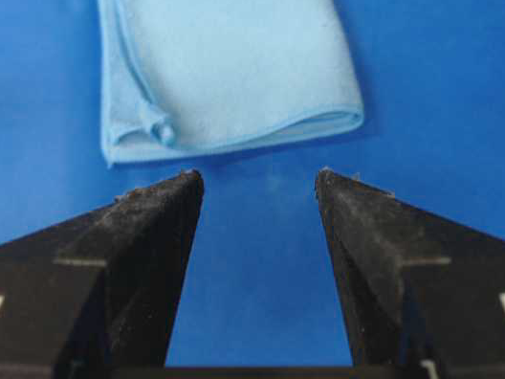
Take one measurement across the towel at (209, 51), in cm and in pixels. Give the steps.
Physical size ~ 14.8 cm
Opposite edges: (103, 70), (341, 29)
Size in the image = sqrt((341 - 103)**2 + (70 - 29)**2) = 242 px
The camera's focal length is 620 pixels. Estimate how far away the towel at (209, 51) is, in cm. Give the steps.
Distance from the camera = focal length * physical size / size in the image = 620 * 14.8 / 242 = 37.9 cm
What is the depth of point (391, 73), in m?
0.375
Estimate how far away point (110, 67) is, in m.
0.377
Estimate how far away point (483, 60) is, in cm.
37.7
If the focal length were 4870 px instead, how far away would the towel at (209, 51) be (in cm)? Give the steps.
Distance from the camera = focal length * physical size / size in the image = 4870 * 14.8 / 242 = 297.8 cm
